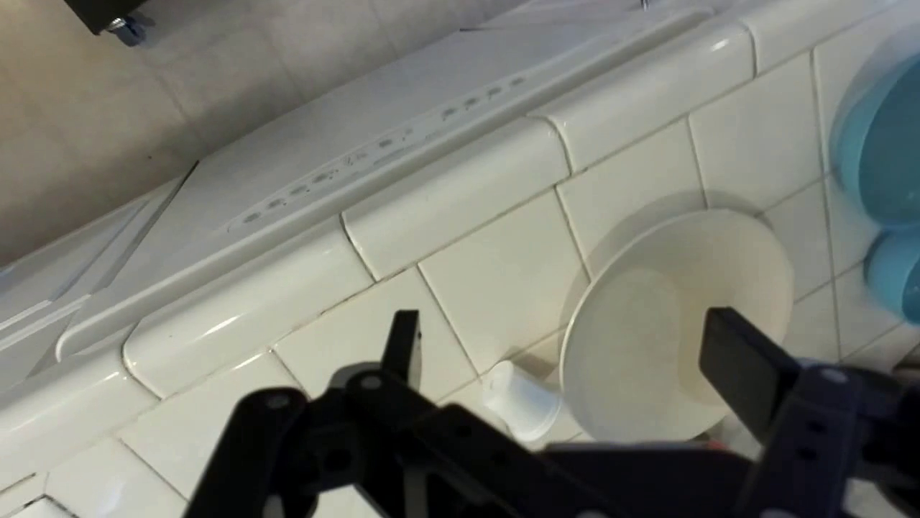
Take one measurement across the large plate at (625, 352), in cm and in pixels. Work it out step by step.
Physical span ~ 21.4 cm
Edge pixels: (592, 436), (757, 220)
Span in pixels = sqrt((757 - 592)**2 + (436 - 220)**2) = 272 px
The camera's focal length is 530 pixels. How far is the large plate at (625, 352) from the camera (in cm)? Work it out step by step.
Distance = focal length * physical span / span in pixels = 530 * 21.4 / 272 = 41.7 cm
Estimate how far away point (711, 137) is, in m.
0.39
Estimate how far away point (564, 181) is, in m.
0.36
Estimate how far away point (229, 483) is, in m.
0.09
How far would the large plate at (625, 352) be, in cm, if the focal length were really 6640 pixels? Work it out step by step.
Distance = focal length * physical span / span in pixels = 6640 * 21.4 / 272 = 522.4 cm
